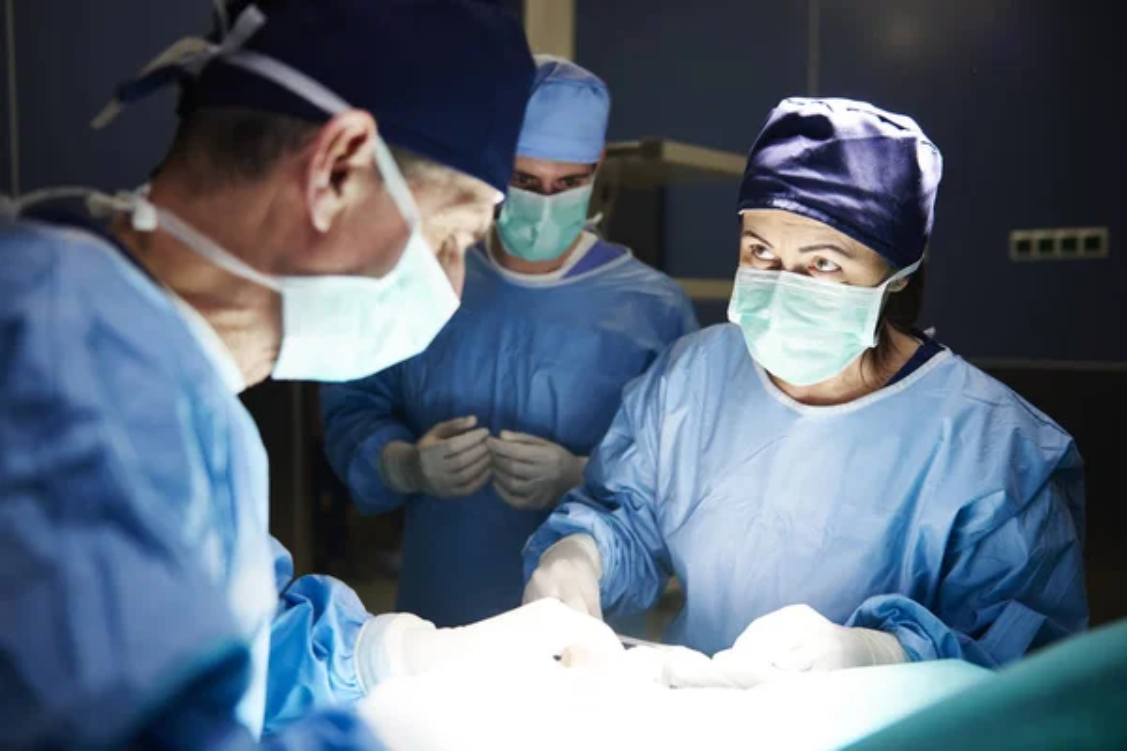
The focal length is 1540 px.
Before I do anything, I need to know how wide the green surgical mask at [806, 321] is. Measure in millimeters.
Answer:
146mm wide.
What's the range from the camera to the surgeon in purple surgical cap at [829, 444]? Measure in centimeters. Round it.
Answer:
I'd say 155cm.
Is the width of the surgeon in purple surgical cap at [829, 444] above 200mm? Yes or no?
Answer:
yes
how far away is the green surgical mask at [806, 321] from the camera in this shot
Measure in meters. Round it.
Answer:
Estimated at 1.53m.
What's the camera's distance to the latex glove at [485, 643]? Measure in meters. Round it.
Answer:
1.37m.
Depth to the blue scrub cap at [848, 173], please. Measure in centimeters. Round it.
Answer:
151cm or so.
